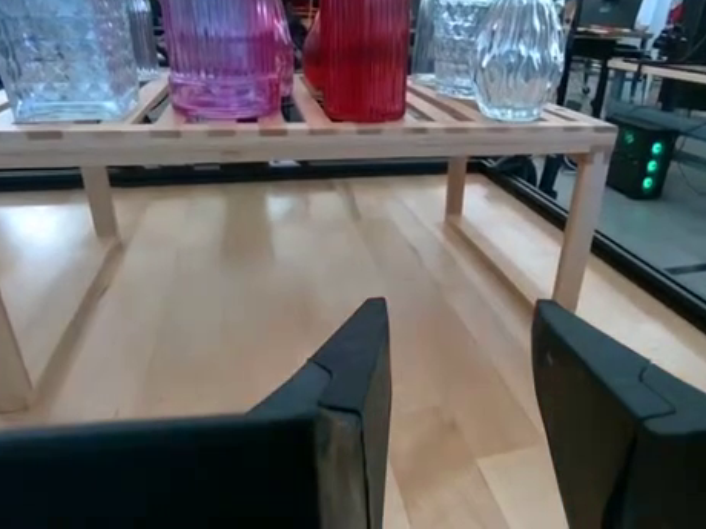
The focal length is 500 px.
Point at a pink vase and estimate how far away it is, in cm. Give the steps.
Location: (223, 9)
Edge pixels: (168, 48), (280, 48)
Span in the image = 280 - 168 = 112 px
Physical span: about 6.2 cm
Distance from the camera = focal length * physical span / span in the image = 500 * 6.2 / 112 = 27.7 cm
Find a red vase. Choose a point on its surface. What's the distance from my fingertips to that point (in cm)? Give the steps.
Where the fingertips would meet: at (461, 334), depth: about 10.9 cm
Red vase: at (362, 0), depth: about 27.8 cm
Forward = object depth - fingertip depth = 27.8 - 10.9 = 16.9 cm
Right of the fingertips: about -3.9 cm
Down from the fingertips: about -15.9 cm
Straight-line distance = sqrt(forward^2 + right^2 + down^2) = sqrt(16.9^2 + (-3.9)^2 + (-15.9)^2) = 23.5 cm
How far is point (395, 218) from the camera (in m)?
0.594
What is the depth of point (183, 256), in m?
0.472
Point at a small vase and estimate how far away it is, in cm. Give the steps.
Location: (519, 39)
Edge pixels: (476, 49), (562, 49)
Span in the image = 562 - 476 = 86 px
Physical span: about 5.5 cm
Distance from the camera = focal length * physical span / span in the image = 500 * 5.5 / 86 = 32.0 cm
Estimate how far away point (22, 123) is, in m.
0.254
